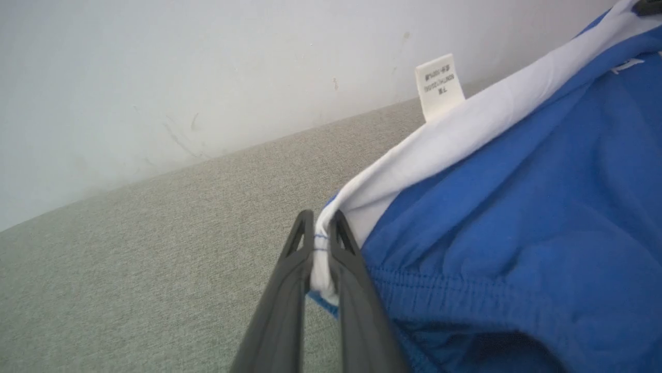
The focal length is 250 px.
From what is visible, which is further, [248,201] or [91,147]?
[91,147]

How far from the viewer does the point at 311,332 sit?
0.129 m

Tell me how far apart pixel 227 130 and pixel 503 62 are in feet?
1.762

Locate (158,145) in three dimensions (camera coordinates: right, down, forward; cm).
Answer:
(-27.1, -5.6, 39.7)

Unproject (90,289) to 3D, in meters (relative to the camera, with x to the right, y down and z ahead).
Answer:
(-0.174, 0.079, 0.177)

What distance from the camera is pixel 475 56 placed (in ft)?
1.504

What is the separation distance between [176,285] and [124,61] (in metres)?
0.307

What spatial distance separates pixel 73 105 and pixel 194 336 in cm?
37.6

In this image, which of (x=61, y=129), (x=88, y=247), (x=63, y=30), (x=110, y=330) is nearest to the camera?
(x=110, y=330)

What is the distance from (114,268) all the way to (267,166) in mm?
147

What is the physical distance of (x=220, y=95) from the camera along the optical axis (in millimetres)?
375

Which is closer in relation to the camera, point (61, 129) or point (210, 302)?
point (210, 302)

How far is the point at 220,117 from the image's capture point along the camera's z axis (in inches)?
15.65

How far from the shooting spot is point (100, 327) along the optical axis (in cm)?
15.3

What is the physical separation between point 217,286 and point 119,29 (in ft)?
1.078

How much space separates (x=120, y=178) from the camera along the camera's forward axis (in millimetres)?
415

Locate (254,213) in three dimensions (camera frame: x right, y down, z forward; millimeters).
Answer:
(-60, 26, 203)

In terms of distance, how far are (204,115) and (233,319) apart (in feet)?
1.096

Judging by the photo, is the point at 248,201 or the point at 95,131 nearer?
the point at 248,201

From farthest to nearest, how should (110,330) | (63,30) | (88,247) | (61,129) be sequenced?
(61,129)
(63,30)
(88,247)
(110,330)

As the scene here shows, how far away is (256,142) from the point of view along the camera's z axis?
445 millimetres

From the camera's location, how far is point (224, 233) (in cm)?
19.2

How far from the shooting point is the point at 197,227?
0.203 metres
